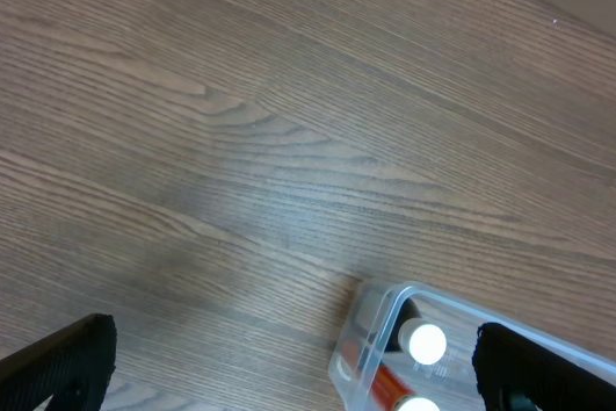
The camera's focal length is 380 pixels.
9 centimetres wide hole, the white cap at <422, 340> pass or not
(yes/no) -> Yes
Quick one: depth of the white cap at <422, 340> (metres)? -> About 0.276 metres
